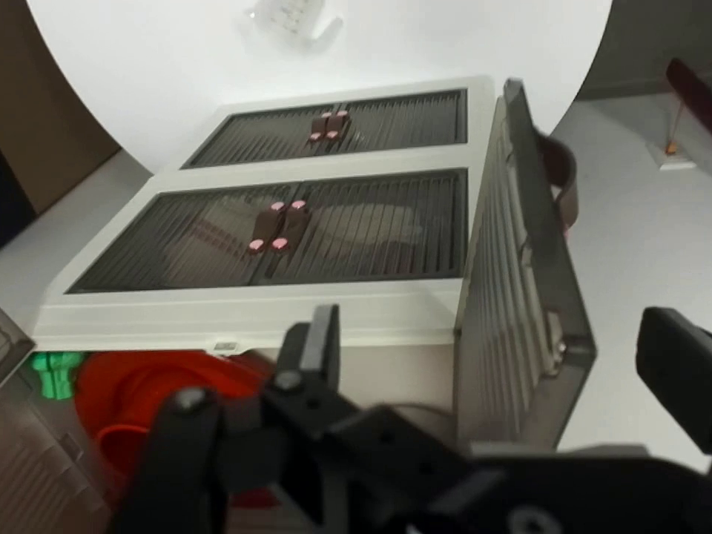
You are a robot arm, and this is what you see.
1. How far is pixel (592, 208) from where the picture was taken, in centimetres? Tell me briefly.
Pixel (592, 208) sits 108.6 centimetres from the camera.
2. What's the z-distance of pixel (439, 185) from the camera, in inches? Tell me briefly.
Pixel (439, 185) appears at a camera distance of 22.9 inches.
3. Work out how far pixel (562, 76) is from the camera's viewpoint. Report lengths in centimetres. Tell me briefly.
The depth of pixel (562, 76) is 83.0 centimetres.
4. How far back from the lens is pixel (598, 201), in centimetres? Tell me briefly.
The range from the camera to pixel (598, 201) is 110.7 centimetres.
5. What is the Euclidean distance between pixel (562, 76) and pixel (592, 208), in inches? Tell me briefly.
The estimated distance from pixel (592, 208) to pixel (562, 76) is 13.8 inches.
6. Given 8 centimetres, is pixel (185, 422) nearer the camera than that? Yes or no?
No
